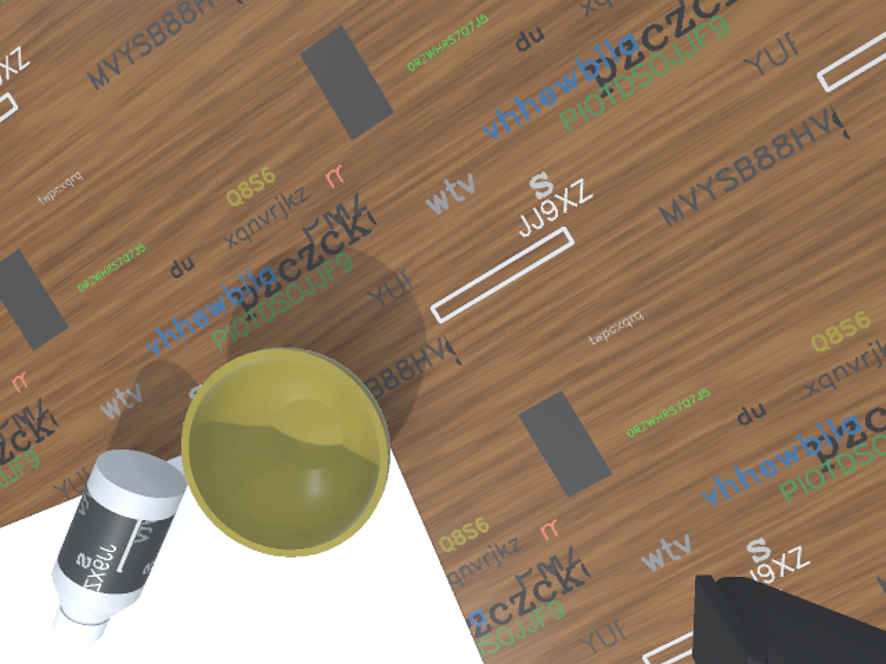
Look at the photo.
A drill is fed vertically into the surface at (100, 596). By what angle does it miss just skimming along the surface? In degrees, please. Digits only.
60

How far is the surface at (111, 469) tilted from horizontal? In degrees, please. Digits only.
90

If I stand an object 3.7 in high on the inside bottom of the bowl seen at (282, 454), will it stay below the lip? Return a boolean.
false

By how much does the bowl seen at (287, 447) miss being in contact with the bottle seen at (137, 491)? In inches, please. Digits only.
0.7

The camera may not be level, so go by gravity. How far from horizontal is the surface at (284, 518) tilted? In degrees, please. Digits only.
52

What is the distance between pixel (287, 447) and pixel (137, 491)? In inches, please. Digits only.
3.4

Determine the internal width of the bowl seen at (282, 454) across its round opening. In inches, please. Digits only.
4.2

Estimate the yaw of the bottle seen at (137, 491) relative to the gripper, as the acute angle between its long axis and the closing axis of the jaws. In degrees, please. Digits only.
65

